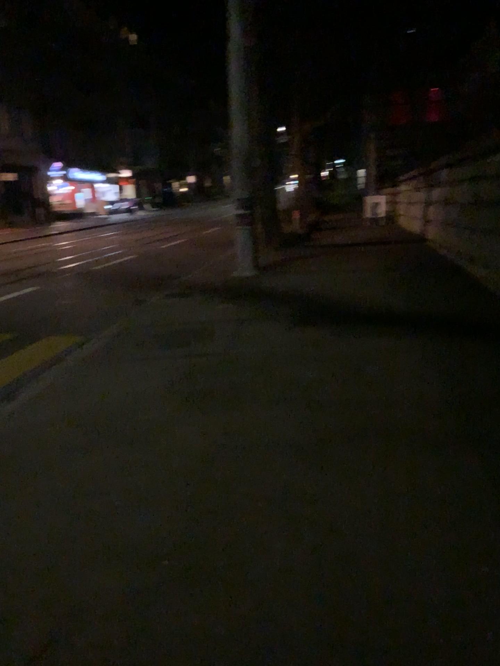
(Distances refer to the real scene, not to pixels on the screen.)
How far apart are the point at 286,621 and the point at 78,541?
3.86ft

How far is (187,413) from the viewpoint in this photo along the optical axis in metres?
4.31

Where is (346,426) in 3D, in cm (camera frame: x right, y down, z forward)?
(67, 70, 382)

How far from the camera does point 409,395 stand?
4.31 meters

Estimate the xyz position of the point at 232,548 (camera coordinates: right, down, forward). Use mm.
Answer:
(-79, 1036, 2568)

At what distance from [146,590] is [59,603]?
13.7 inches

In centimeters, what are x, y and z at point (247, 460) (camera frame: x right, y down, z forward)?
(-1, 84, 345)

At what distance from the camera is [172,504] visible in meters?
3.01

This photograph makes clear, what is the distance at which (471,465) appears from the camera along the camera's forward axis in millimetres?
3180

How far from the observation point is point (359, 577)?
2.31m

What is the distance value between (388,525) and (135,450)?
1.81 metres

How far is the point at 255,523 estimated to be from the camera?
2.77 meters

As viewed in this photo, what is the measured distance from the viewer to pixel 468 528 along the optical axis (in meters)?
2.60

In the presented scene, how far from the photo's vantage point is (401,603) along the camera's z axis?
84.5 inches

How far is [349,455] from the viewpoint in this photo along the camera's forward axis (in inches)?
134

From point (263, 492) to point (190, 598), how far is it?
89 cm
